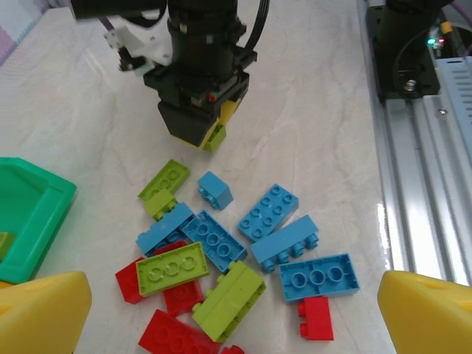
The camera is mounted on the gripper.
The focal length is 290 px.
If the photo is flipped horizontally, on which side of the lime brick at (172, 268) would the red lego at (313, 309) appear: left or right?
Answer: left
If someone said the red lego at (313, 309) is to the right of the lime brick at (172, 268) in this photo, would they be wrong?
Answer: no
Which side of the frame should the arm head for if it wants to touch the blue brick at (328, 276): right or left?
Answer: right
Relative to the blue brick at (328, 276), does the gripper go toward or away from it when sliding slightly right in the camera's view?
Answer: toward
